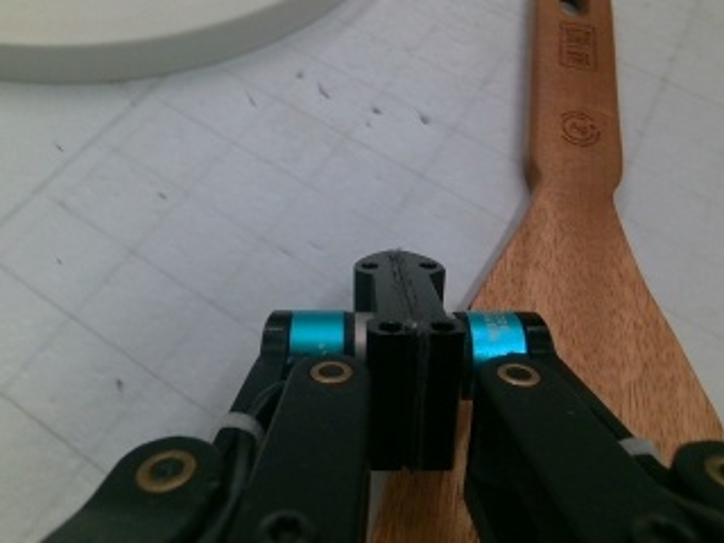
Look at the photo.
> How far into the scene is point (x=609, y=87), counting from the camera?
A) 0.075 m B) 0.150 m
B)
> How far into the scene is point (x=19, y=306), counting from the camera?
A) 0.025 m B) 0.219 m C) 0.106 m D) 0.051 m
C)
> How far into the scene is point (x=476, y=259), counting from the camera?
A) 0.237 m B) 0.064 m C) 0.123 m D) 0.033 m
C)
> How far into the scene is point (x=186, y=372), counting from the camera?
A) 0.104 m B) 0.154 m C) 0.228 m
A)
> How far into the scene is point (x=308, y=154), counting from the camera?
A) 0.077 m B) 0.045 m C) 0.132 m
C)
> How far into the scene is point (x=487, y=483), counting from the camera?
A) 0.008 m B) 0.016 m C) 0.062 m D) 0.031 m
C)
